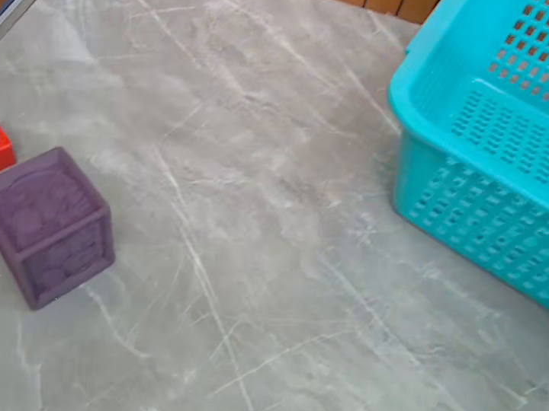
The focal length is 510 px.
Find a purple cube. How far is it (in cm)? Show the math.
Pixel: (47, 214)
Endpoints: (18, 164), (82, 281)
Span in the image = √((82 − 18)² + (281 − 164)²) = 133 px
Physical span ≈ 7.4 cm
Distance from the camera = focal length × physical span / span in the image = 510 × 7.4 / 133 = 28.4 cm
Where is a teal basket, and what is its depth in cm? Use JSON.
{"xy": [530, 78], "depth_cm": 46.7}
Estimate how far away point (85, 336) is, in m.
0.293
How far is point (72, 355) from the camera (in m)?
0.286
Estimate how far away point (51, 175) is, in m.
0.293
